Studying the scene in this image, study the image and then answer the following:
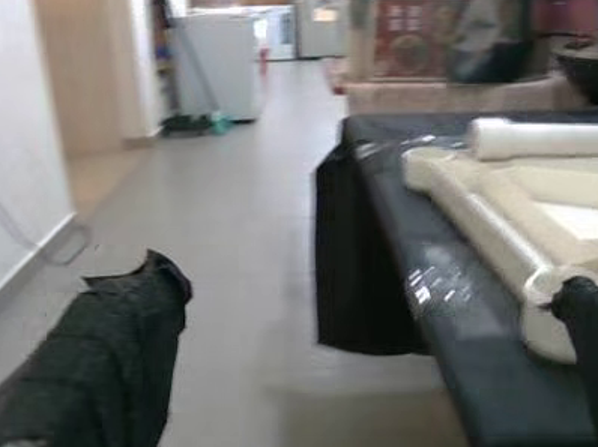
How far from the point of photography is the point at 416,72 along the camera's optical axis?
142.8 centimetres

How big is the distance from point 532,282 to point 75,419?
1.212 feet

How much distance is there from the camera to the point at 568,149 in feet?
2.113

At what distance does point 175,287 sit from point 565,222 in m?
0.522

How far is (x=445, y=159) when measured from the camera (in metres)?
0.675

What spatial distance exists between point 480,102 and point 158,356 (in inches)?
56.41

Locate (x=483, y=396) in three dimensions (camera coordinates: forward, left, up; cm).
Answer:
(33.0, -10.1, -9.5)

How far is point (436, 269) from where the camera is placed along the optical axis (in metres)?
0.487

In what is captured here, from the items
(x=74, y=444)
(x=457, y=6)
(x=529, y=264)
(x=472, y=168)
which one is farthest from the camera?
(x=457, y=6)

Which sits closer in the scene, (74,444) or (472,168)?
(74,444)

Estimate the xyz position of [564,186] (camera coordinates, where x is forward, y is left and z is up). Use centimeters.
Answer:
(60.7, -26.9, 3.7)

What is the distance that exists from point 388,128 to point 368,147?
10.7 cm

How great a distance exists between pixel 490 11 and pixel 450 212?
0.938m

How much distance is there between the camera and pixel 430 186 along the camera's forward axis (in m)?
0.666

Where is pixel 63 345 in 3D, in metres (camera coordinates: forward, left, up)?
(0.076, 0.028, -0.015)

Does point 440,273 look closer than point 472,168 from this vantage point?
Yes

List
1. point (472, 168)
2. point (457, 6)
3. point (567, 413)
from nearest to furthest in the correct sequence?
1. point (567, 413)
2. point (472, 168)
3. point (457, 6)

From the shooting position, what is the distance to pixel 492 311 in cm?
41.8

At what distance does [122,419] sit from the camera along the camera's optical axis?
0.254 feet

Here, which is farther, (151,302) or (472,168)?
(472,168)

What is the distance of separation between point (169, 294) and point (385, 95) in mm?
1378

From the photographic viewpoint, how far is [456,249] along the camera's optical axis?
0.519 metres

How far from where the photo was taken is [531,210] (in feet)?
1.686
